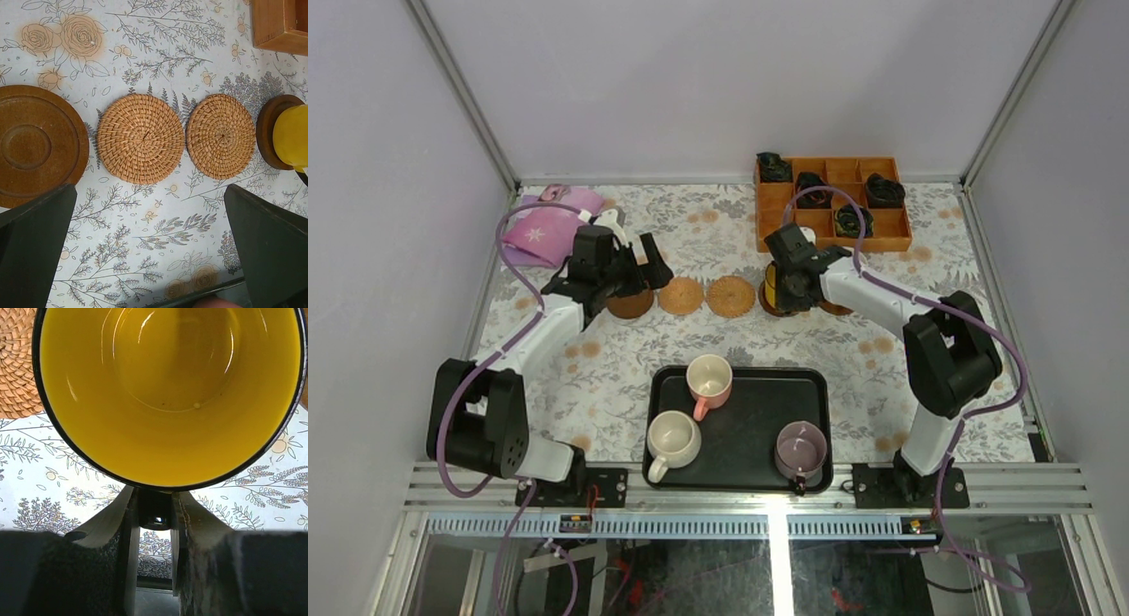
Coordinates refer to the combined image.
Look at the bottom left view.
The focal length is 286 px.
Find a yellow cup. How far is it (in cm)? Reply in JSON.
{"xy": [169, 372], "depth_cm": 16.8}
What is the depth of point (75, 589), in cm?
4.0
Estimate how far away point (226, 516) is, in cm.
22.1
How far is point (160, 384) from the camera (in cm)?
17.0
